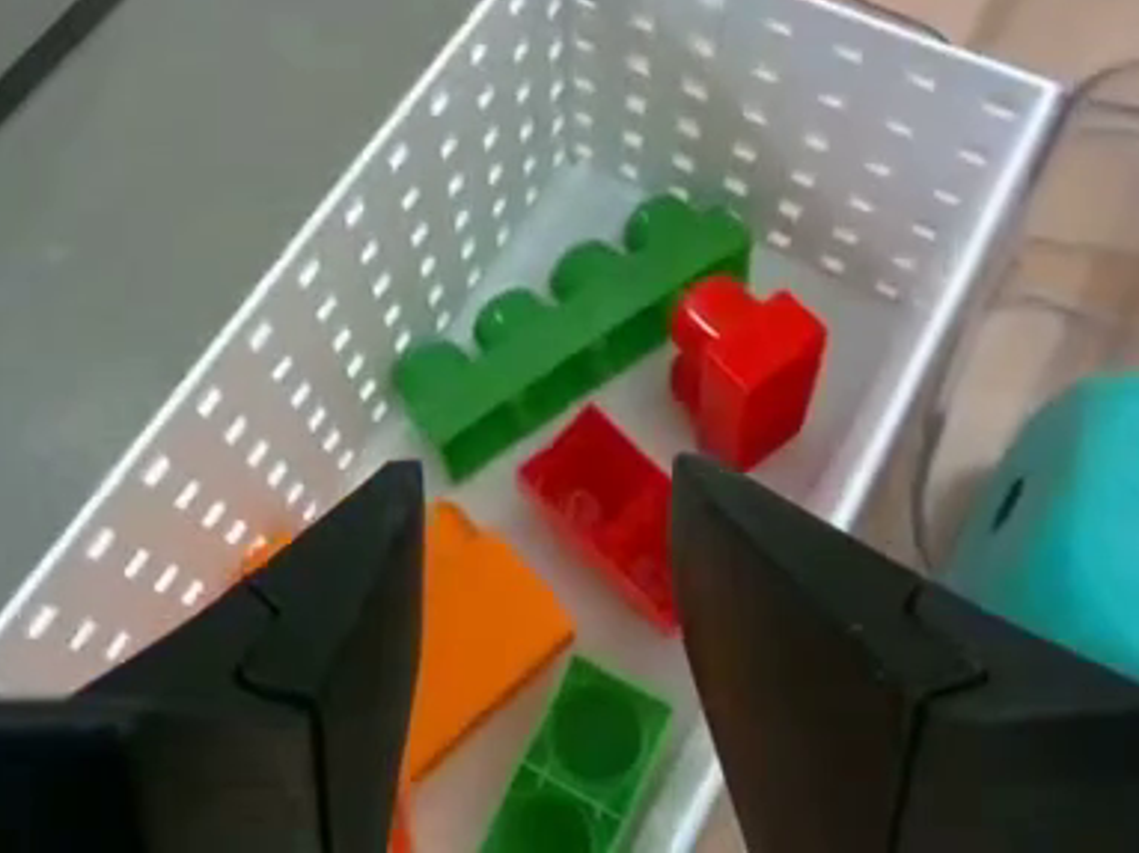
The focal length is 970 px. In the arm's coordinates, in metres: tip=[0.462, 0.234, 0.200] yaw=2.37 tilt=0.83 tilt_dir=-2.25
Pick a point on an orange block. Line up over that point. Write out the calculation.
Orange block: pixel (501, 628)
Going straight down, the gripper lands at: (575, 683)
Gap right in the image ≈ -0.020 m
Gap up in the image ≈ 0.016 m
Image right, in the arm's axes = (cos(yaw), sin(yaw)) = (cos(2.37), sin(2.37)) = (-0.717, 0.697)
Image up, in the arm's axes = (-sin(yaw), cos(yaw)) = (-0.697, -0.717)
Move = gap right × image right + gap up × image up = -0.020 × (-0.717, 0.697) + 0.016 × (-0.697, -0.717) = (0.003, -0.025) m
Goal = tip + move = (0.462, 0.234) + (0.003, -0.025) = (0.465, 0.209) m
Length of the move = √(0.003² + (-0.025)²) = 0.025 m
Lined up before moving (within 0.02 m)? 0.025 ≥ 0.02, so no
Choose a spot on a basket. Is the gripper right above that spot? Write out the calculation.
Basket: pixel (646, 75)
Going straight down, the gripper lands at: (575, 683)
Gap right in the image ≈ 0.034 m
Gap up in the image ≈ 0.182 m
Image right, in the arm's axes = (cos(yaw), sin(yaw)) = (cos(2.37), sin(2.37)) = (-0.717, 0.697)
Image up, in the arm's axes = (-sin(yaw), cos(yaw)) = (-0.697, -0.717)
Move = gap right × image right + gap up × image up = 0.034 × (-0.717, 0.697) + 0.182 × (-0.697, -0.717) = (-0.151, -0.107) m
Goal = tip + move = (0.462, 0.234) + (-0.151, -0.107) = (0.311, 0.127) m
Length of the move = √((-0.151)² + (-0.107)²) = 0.185 m
Lined up (within 0.02 m)? 0.185 ≥ 0.02, so no
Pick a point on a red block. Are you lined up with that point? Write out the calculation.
Red block: pixel (750, 343)
Going straight down, the gripper lands at: (575, 683)
Gap right in the image ≈ 0.054 m
Gap up in the image ≈ 0.086 m
Image right, in the arm's axes = (cos(yaw), sin(yaw)) = (cos(2.37), sin(2.37)) = (-0.717, 0.697)
Image up, in the arm's axes = (-sin(yaw), cos(yaw)) = (-0.697, -0.717)
Move = gap right × image right + gap up × image up = 0.054 × (-0.717, 0.697) + 0.086 × (-0.697, -0.717) = (-0.099, -0.024) m
Goal = tip + move = (0.462, 0.234) + (-0.099, -0.024) = (0.363, 0.210) m
Length of the move = √((-0.099)² + (-0.024)²) = 0.102 m
Lined up (within 0.02 m)? 0.102 ≥ 0.02, so no
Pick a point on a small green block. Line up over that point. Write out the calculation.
Small green block: pixel (560, 346)
Going straight down, the gripper lands at: (575, 683)
Gap right in the image ≈ 0.001 m
Gap up in the image ≈ 0.103 m
Image right, in the arm's axes = (cos(yaw), sin(yaw)) = (cos(2.37), sin(2.37)) = (-0.717, 0.697)
Image up, in the arm's axes = (-sin(yaw), cos(yaw)) = (-0.697, -0.717)
Move = gap right × image right + gap up × image up = 0.001 × (-0.717, 0.697) + 0.103 × (-0.697, -0.717) = (-0.073, -0.073) m
Goal = tip + move = (0.462, 0.234) + (-0.073, -0.073) = (0.389, 0.161) m
Length of the move = √((-0.073)² + (-0.073)²) = 0.103 m
Lined up before moving (within 0.02 m)? 0.103 ≥ 0.02, so no
